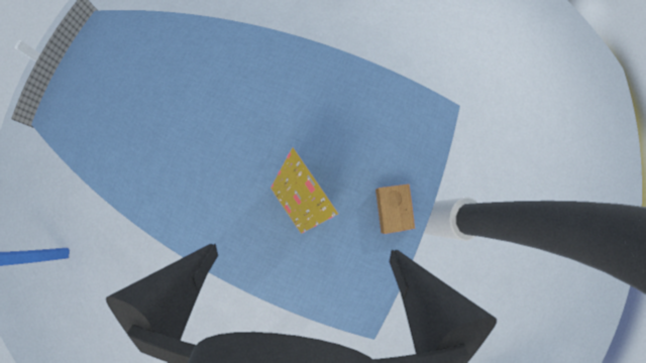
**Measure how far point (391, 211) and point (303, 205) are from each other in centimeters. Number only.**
16.3

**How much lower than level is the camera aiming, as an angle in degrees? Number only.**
82

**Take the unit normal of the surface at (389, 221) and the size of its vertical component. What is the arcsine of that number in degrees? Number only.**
89

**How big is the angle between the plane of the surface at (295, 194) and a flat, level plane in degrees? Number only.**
66

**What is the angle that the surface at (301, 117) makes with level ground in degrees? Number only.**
0

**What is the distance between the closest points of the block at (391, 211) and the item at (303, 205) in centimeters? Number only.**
8.9

